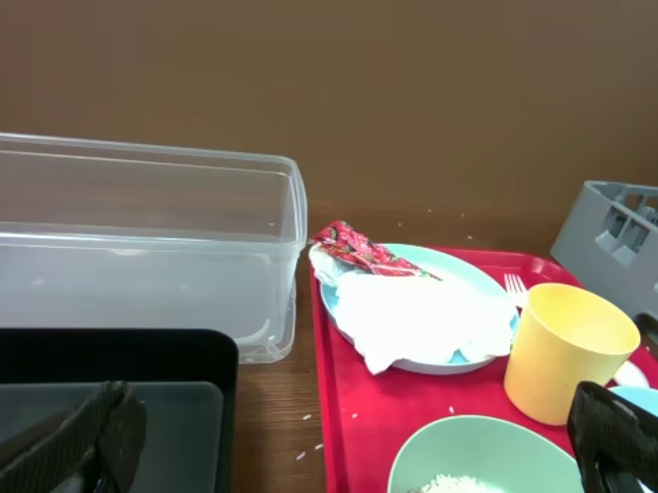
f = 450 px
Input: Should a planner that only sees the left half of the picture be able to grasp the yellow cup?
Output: no
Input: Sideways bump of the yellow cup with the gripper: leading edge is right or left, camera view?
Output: right
